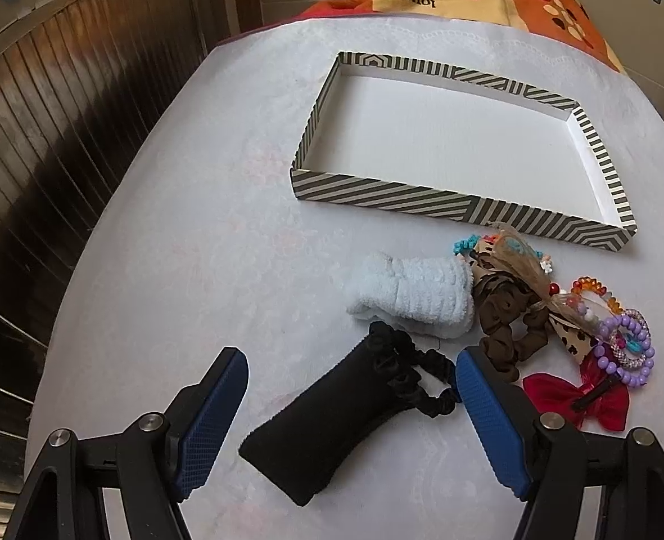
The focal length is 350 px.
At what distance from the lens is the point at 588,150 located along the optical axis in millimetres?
319

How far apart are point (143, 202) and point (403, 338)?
0.273 meters

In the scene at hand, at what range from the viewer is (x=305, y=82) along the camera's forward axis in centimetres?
40.4

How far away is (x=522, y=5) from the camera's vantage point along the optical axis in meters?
0.426

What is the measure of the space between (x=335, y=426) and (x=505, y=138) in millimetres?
348

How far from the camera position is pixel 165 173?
323 millimetres

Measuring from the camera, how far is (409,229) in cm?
27.7

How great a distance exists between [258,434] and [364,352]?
7.7cm

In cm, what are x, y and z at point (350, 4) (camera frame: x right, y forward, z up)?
(2.3, 43.7, 42.5)

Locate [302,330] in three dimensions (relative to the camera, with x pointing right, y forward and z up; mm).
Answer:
(-20, 236, -42)

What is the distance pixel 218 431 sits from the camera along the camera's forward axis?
0.286 ft

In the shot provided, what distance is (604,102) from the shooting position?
37.9cm

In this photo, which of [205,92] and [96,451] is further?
[205,92]

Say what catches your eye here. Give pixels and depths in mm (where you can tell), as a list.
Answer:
- red bow clip (578, 398): 181 mm
- brown scrunchie (507, 327): 203 mm
- pale blue headband (412, 297): 203 mm
- striped shallow tray (387, 193): 267 mm
- black headband (336, 423): 176 mm
- purple bead bracelet (628, 350)

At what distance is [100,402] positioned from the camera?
20.7 centimetres

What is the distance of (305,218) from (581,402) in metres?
0.257

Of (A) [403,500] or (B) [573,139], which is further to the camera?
(B) [573,139]

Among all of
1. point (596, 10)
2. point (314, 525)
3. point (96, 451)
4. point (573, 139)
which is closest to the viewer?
point (96, 451)
